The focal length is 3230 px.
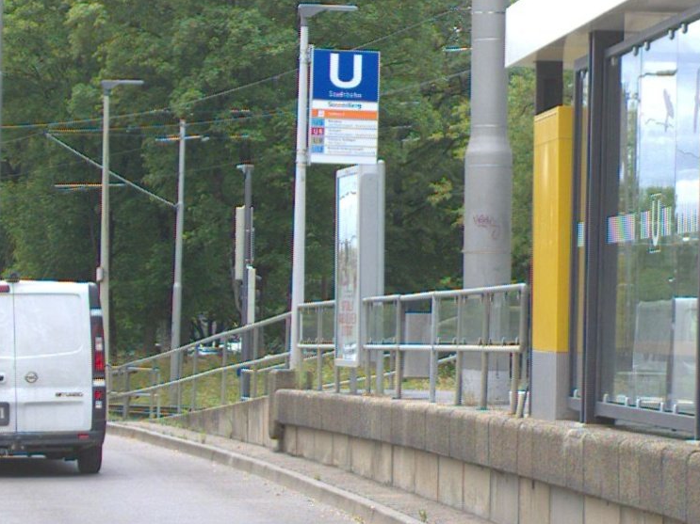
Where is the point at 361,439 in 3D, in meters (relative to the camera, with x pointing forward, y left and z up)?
(30.71, -0.11, -1.69)

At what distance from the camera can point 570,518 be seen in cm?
2023

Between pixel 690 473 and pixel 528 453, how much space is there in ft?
17.8

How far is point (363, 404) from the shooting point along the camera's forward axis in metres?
29.9

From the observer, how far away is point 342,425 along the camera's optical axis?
102 ft

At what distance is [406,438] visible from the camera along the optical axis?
89.7 feet

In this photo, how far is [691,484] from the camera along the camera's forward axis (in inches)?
622

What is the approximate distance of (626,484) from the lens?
17.6 m

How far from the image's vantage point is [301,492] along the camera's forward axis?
94.8ft

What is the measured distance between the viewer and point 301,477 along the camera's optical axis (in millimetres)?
30624

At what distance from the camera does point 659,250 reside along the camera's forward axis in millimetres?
18388

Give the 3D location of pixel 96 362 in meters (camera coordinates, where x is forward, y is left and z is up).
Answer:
(31.34, 2.46, -0.97)

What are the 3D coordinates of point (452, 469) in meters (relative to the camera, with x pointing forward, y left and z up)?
(25.45, -0.81, -1.64)
